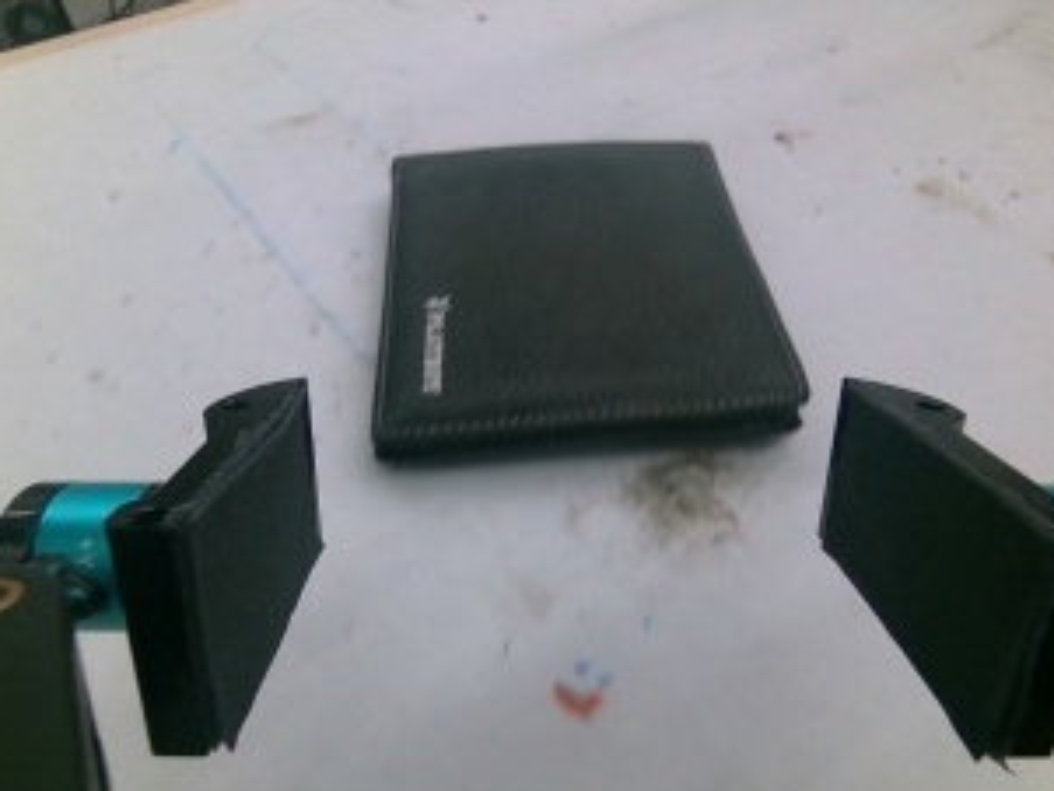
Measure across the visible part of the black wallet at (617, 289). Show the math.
Real size ≈ 9.6 cm
Opposite edges: (384, 307), (761, 279)
Apparent size = sqrt((761 - 384)^2 + (307 - 279)^2) = 378 px
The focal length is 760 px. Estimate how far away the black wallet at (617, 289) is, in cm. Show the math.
Distance = focal length * real size / apparent size = 760 * 9.6 / 378 = 19.3 cm
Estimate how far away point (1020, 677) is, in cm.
7.2
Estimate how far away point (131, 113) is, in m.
0.296
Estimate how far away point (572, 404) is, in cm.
16.9
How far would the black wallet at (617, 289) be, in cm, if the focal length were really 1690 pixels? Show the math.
Distance = focal length * real size / apparent size = 1690 * 9.6 / 378 = 42.9 cm
